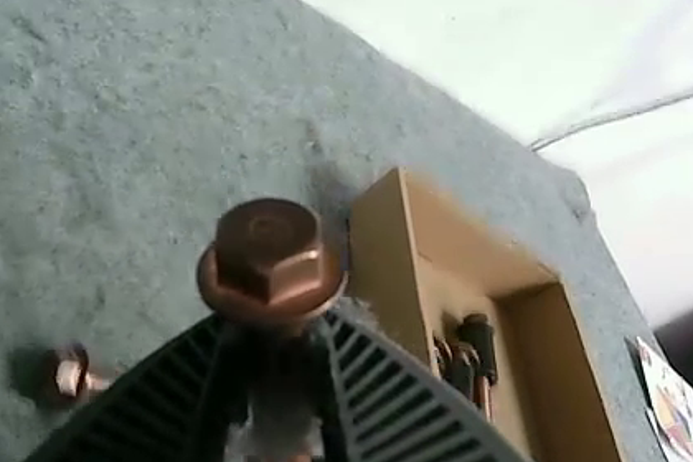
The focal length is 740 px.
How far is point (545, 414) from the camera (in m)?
0.41
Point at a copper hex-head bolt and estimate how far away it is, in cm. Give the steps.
Position in the image: (269, 271)
Edges: (204, 296), (323, 239)
Size in pixels = √((323 − 204)² + (296 − 239)²) = 132 px
Actual size ≈ 1.9 cm
Depth = focal length × actual size / size in pixels = 740 × 1.9 / 132 = 10.7 cm
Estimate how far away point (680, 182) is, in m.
0.83
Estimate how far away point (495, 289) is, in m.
0.46
